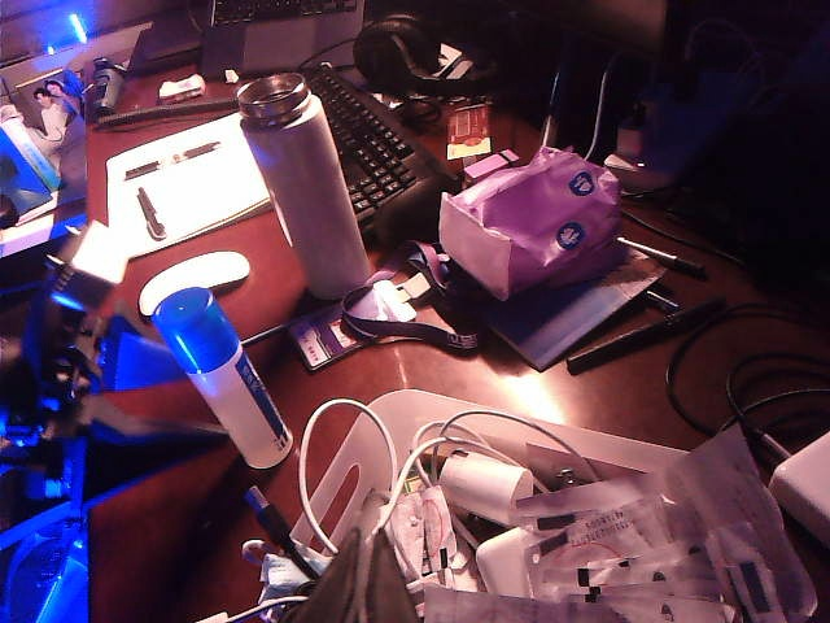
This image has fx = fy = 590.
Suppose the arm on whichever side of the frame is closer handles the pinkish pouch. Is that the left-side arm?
No
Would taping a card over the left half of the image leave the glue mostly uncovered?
No
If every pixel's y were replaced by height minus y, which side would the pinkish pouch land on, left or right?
Right
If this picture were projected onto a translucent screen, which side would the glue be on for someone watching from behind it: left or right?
Right
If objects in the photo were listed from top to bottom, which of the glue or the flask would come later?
The glue
